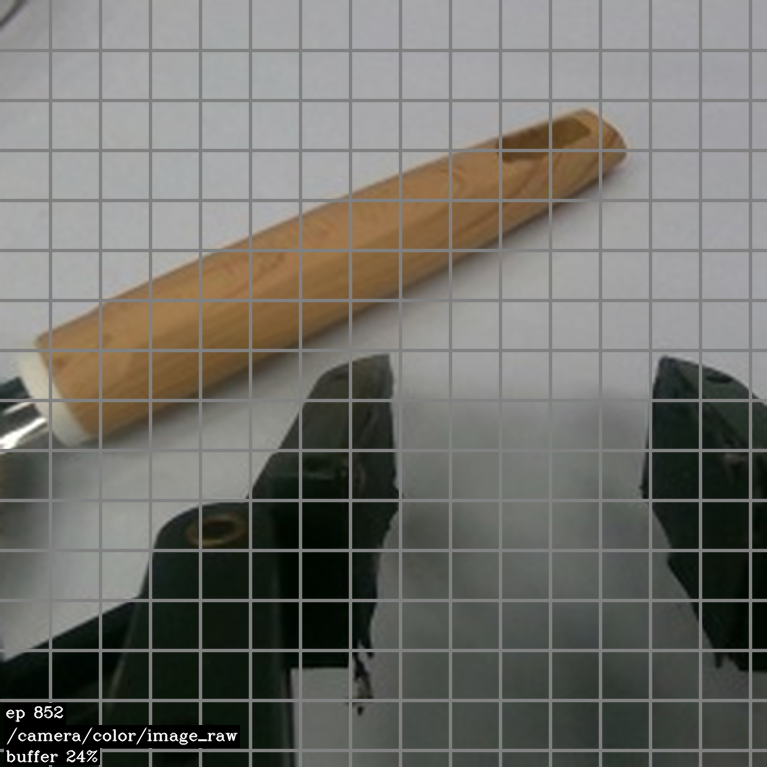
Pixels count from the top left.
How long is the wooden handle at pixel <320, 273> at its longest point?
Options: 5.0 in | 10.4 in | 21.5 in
5.0 in
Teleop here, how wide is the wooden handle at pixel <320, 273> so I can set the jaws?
0.8 in
